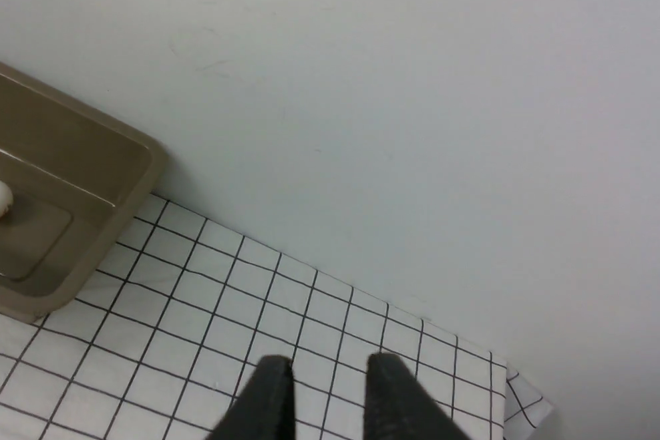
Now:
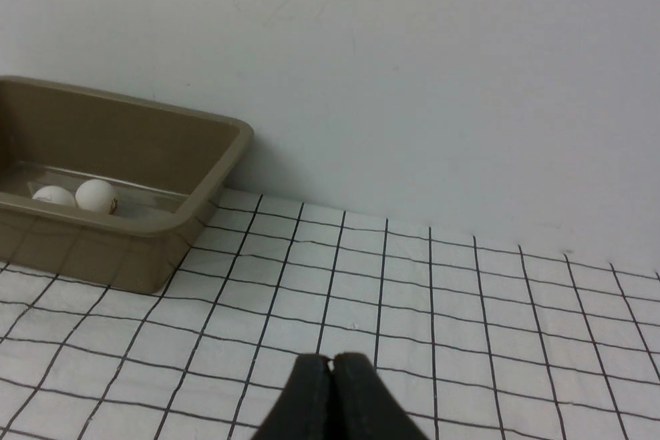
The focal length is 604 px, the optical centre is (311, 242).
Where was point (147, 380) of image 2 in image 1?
[12, 428]
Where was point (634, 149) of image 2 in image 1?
[499, 270]
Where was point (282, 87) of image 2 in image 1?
[202, 127]
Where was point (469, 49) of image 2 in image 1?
[383, 156]
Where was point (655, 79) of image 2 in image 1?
[532, 228]
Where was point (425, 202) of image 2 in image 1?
[316, 253]
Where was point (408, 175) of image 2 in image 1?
[305, 230]
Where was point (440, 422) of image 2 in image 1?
out of view
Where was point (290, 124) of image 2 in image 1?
[205, 158]
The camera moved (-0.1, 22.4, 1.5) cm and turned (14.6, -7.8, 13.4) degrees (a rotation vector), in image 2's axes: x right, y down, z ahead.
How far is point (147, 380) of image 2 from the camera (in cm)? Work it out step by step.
In image 1: (12, 428)
Lens distortion: small
Corrected for the turn = (12, 428) rotated by (-14.6, 7.8, -13.4) degrees = (149, 661)
Disparity in y = 661 - 380 = 281 px
Pixels from centre = 661 - 242 = 419 px
Depth = (focal length × move down - pixels from centre × move ahead) / disparity = (604 × 22.4 - 419 × 1.5) / 281 = (13529.6 - 628.5) / 281 = 12901.1 / 281 = 45.9 cm
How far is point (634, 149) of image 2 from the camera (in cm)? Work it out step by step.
In image 1: (499, 270)
Lens distortion: small
Corrected for the turn = (499, 270) rotated by (-14.6, 7.8, -13.4) degrees = (623, 374)
Disparity in y = 374 - 149 = 225 px
Pixels from centre = 374 - 242 = 132 px
Depth = (focal length × move down - pixels from centre × move ahead) / disparity = (604 × 22.4 - 132 × 1.5) / 225 = (13529.6 - 198) / 225 = 13331.6 / 225 = 59.3 cm
